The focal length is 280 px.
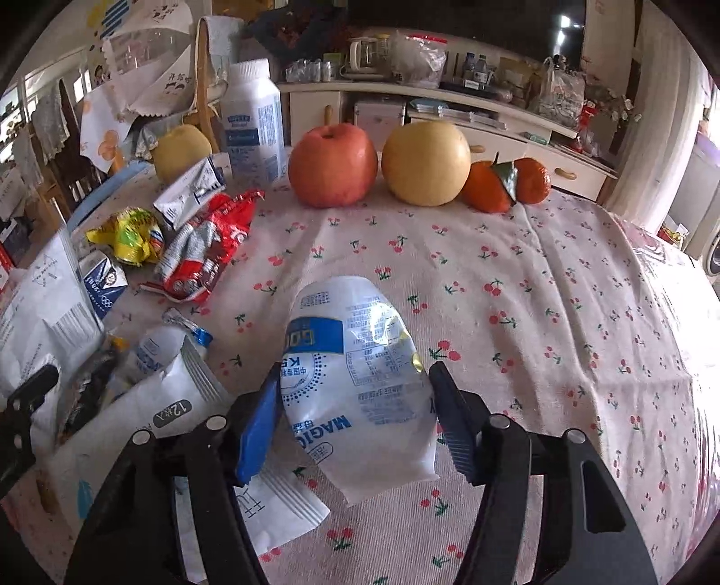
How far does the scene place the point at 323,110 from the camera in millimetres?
1015

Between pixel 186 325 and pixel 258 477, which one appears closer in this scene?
pixel 258 477

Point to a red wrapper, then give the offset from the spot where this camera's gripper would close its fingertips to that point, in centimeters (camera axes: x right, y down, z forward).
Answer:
(202, 251), offset (-11.1, -6.9, 3.8)

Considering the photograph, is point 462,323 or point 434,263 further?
point 434,263

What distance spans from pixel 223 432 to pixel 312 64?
130.6 cm

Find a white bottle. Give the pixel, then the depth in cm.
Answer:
[252,121], 19.6 cm

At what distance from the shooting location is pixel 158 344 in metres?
0.110

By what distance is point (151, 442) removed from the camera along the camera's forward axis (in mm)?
56

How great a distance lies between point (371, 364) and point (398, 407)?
0.063 ft

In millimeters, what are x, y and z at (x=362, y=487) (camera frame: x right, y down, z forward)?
(0, 70, 86)

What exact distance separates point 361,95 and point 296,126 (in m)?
0.334

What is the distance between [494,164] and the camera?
21.5cm

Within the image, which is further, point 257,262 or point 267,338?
point 257,262

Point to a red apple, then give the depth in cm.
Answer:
(333, 164), 19.0 cm

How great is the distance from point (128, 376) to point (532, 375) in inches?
8.76

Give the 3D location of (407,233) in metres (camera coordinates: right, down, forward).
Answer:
(0.035, -0.050, 0.208)

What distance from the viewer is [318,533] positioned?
85mm

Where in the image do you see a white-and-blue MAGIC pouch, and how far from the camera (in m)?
[360,360], 0.101 m

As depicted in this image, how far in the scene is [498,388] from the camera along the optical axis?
0.128m

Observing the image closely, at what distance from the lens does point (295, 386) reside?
0.320 ft

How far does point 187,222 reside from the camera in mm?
171
